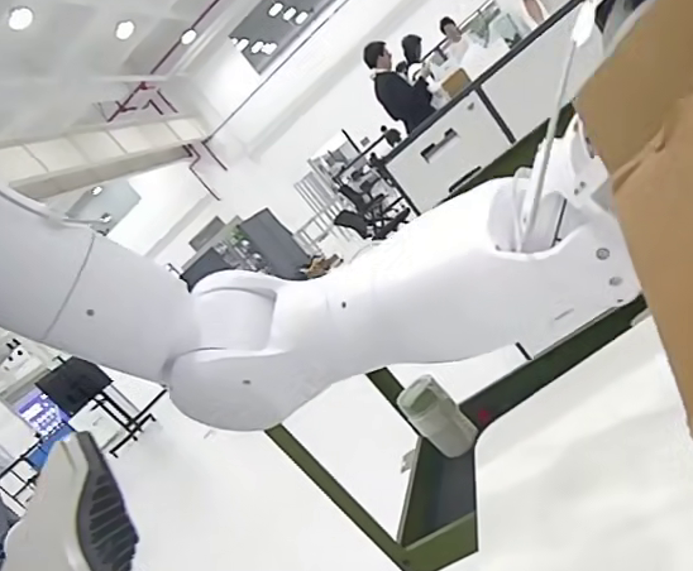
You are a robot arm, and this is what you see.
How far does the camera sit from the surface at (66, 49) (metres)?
6.18 meters.
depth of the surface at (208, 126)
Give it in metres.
6.32 meters.
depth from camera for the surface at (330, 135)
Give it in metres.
6.03 meters.
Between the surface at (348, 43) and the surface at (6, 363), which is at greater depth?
The surface at (348, 43).
